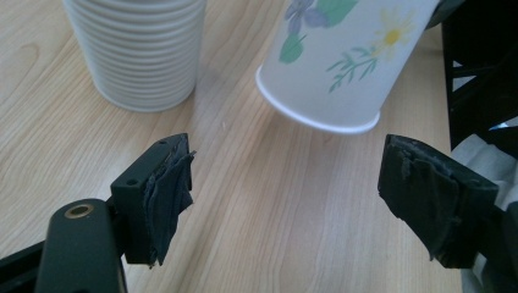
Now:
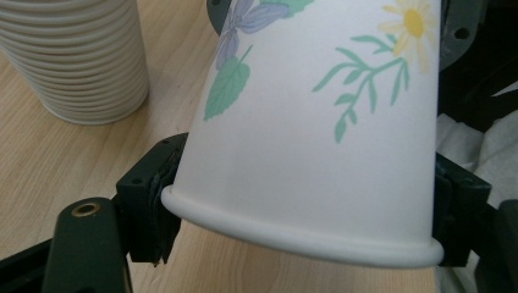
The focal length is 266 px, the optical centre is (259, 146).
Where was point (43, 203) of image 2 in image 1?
[93, 183]
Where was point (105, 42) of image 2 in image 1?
[175, 32]
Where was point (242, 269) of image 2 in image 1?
[279, 268]
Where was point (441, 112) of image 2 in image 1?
[472, 133]
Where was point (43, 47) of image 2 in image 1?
[120, 32]
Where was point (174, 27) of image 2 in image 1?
[220, 23]
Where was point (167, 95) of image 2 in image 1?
[213, 90]
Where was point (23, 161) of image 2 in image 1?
[76, 141]
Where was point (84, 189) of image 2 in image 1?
hidden
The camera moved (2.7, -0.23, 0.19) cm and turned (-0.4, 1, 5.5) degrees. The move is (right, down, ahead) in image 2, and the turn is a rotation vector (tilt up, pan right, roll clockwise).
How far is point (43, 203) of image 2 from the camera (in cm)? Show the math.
Same point in image 1: (93, 183)
Lens distortion: small
Corrected for the turn = (93, 183) rotated by (0.4, -1, -5.5) degrees = (91, 198)
Disparity in x = 91 - 43 = 48 px
Pixels from centre = 91 - 259 = -168 px
Depth = (focal length * move right - pixels from centre * move ahead) / disparity = (266 * 2.7 - (-168) * 0.19) / 48 = (718.2 - (-31.92)) / 48 = 750.12 / 48 = 15.6 cm
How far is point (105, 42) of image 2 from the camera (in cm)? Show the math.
Same point in image 1: (175, 32)
Lens distortion: small
Corrected for the turn = (175, 32) rotated by (0.4, -1, -5.5) degrees = (159, 38)
Disparity in x = 159 - 105 = 54 px
Pixels from centre = 159 - 259 = -100 px
Depth = (focal length * move right - pixels from centre * move ahead) / disparity = (266 * 2.7 - (-100) * 0.19) / 54 = (718.2 - (-19)) / 54 = 737.2 / 54 = 13.7 cm
